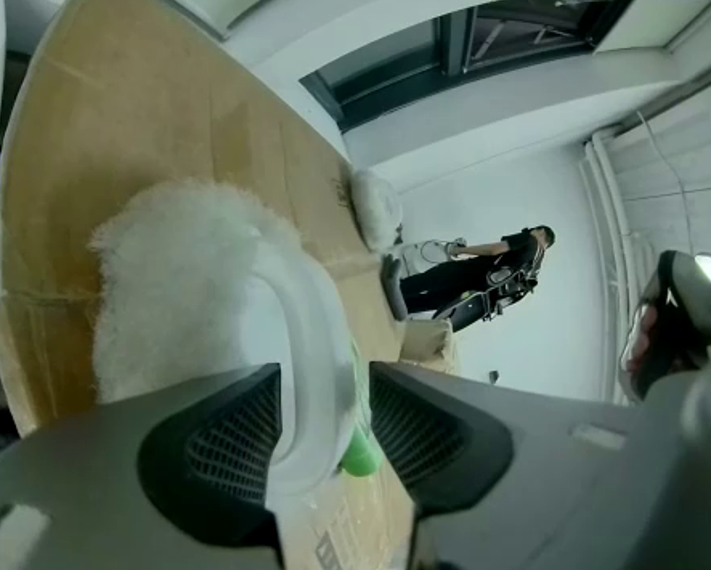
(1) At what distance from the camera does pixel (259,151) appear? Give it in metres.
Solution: 0.208
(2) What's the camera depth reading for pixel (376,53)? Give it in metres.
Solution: 0.913
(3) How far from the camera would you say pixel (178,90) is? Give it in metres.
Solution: 0.115
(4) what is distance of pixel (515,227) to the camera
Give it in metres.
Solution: 2.261
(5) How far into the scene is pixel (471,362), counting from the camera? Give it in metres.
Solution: 2.719
